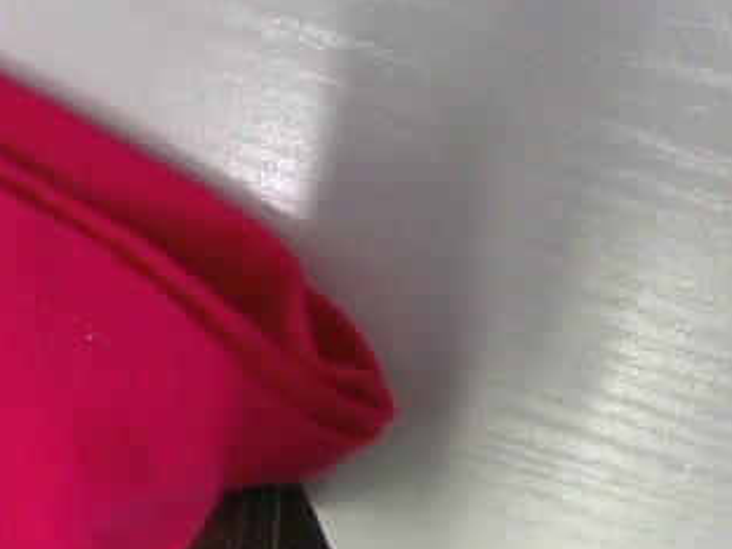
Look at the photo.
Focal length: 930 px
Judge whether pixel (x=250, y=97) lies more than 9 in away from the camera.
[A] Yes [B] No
[B]
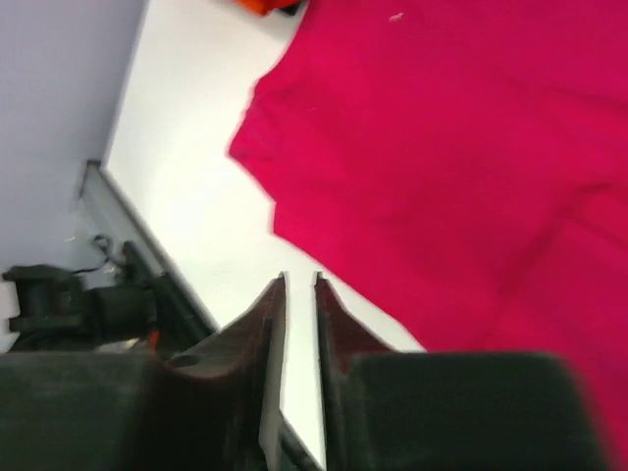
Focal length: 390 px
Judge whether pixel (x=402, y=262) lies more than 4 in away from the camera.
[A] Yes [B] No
[A]
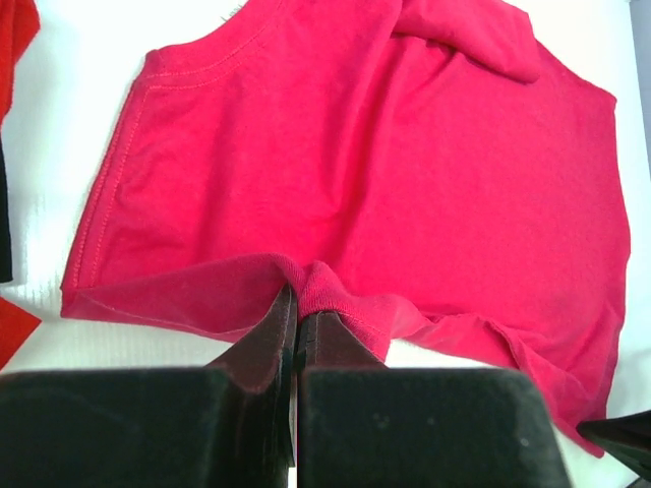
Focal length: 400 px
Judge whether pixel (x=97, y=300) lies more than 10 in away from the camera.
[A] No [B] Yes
[A]
